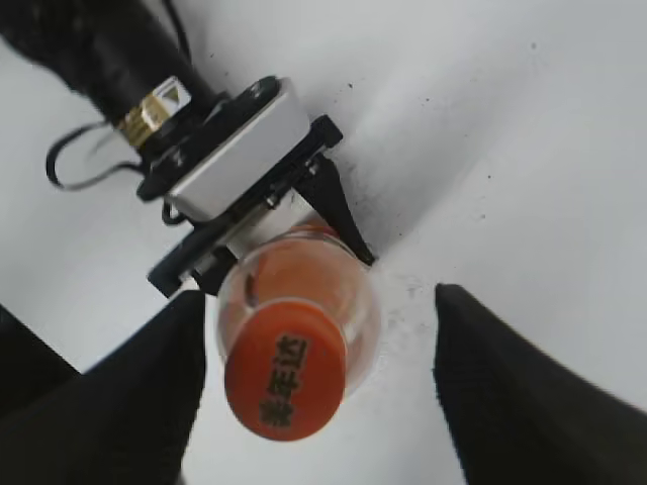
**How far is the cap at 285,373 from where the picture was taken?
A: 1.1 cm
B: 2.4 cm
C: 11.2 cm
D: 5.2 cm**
C

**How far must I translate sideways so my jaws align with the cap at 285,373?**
0.8 cm left.

